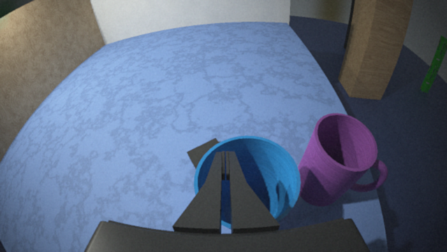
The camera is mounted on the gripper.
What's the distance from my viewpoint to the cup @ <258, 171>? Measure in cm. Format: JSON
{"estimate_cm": 18.5}
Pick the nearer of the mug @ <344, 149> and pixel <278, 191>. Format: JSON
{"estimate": "pixel <278, 191>"}
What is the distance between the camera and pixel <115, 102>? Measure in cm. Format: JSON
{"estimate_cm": 39.8}
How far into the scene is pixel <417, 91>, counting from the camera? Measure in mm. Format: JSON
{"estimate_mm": 1319}
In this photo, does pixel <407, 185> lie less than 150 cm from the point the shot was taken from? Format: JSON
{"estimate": true}
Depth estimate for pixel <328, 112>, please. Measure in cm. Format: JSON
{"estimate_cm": 30.2}
